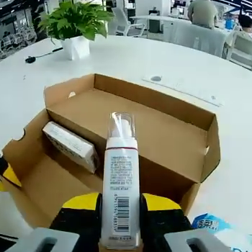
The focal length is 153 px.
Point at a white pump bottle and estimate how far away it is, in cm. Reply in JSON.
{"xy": [119, 174], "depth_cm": 10.4}
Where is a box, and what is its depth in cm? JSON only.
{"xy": [160, 117], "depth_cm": 29.5}
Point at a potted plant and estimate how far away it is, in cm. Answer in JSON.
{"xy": [75, 19], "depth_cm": 55.5}
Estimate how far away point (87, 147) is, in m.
0.240
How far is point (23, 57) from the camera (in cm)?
102.1
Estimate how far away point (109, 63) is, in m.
0.643
